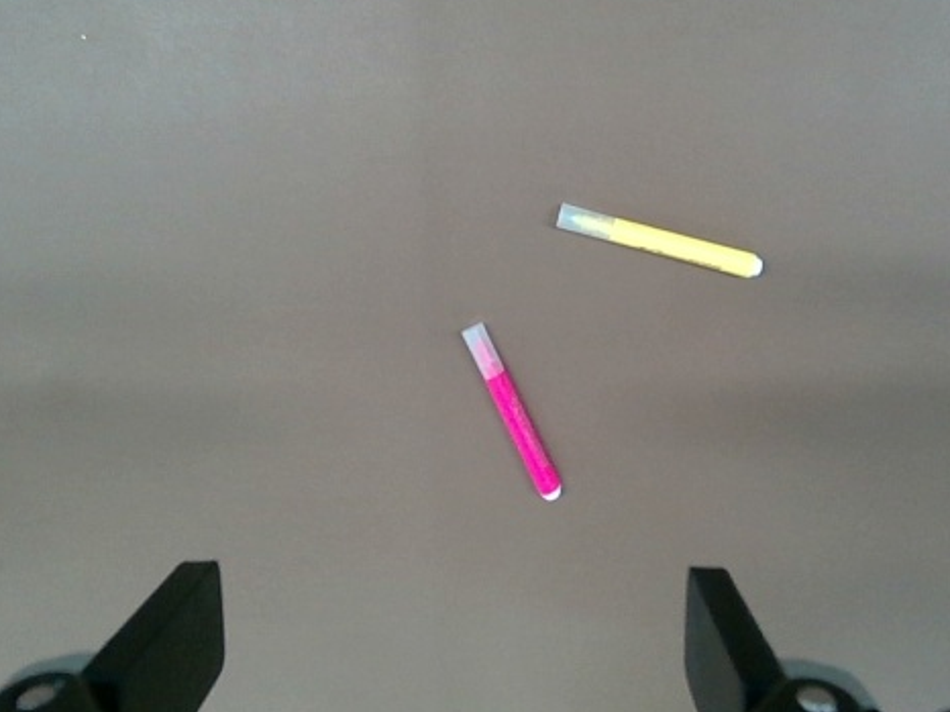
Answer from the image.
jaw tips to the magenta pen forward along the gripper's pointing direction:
36.3 centimetres.
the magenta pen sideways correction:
Right: 1.3 centimetres.
